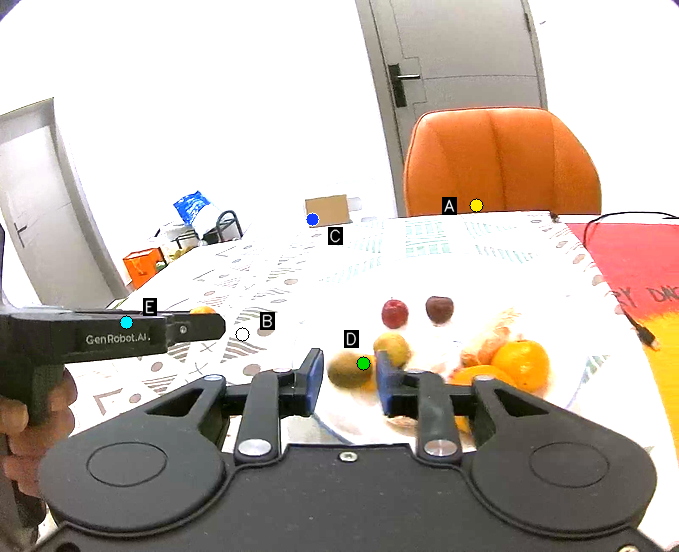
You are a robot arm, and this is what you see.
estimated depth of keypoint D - 12.8 centimeters.
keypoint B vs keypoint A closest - Keypoint B.
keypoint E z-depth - 11.3 centimeters.
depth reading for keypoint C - 174.7 centimeters.
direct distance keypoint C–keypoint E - 167.7 centimeters.
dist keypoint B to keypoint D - 20.5 centimeters.
